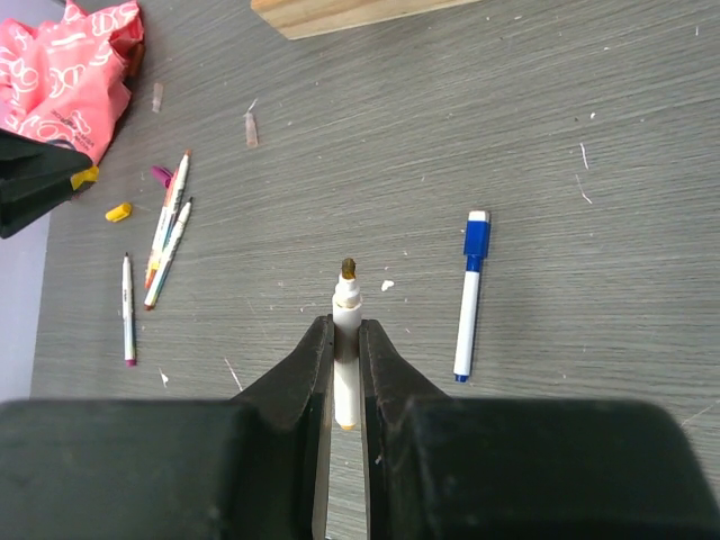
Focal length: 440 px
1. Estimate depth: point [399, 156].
Point [399, 156] sits about 335 millimetres away.
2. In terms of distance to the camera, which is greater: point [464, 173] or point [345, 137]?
That's point [345, 137].
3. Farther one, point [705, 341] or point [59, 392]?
Point [59, 392] is further.
